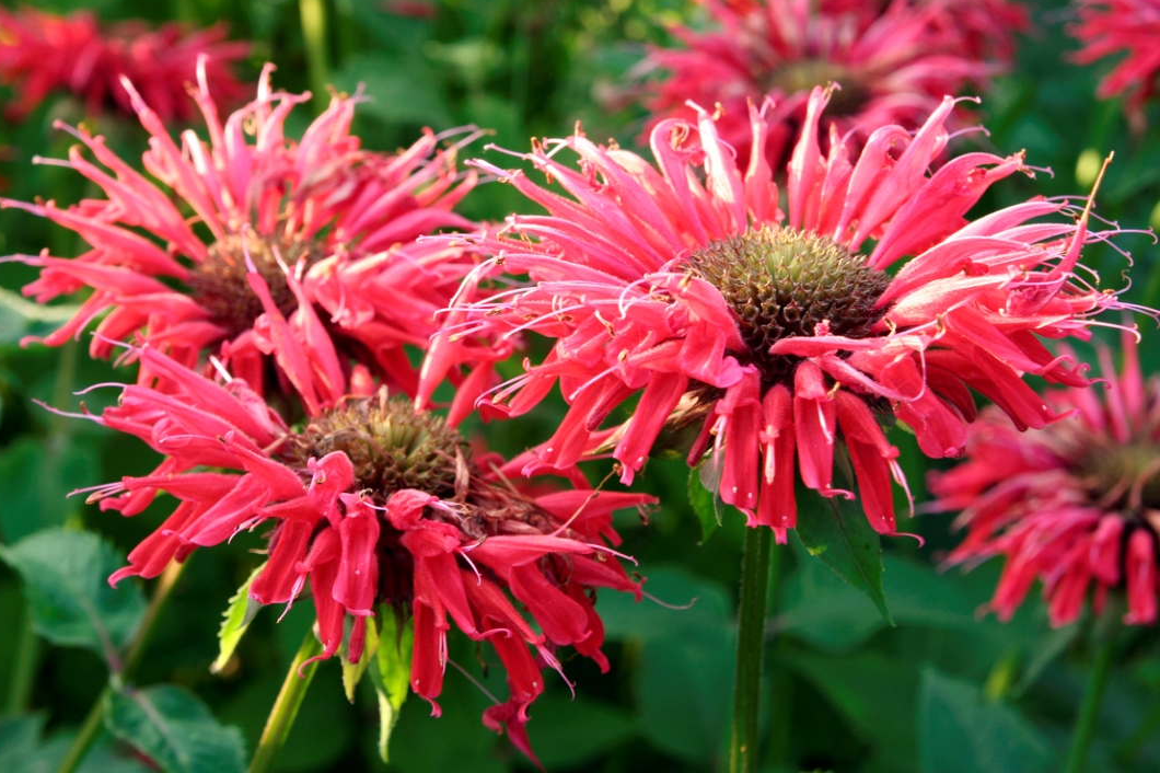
I'd like the distance from the camera to the flower head dome seen at [780, 304].
Answer:
17.9 cm.
How long is the flower head dome seen at [780, 304] please?
Answer:
6.4 cm.
Determine the physical width of the green flower center seen at [791, 289].
Answer:
2.1 cm.
What's the as-the-crow-flies distance from the green stem seen at [312, 11] to the green flower center seen at [791, 289]?
Answer:
19.0 cm.
For this image, determine the depth of the green flower center seen at [791, 289].
Answer:
17.8 cm.
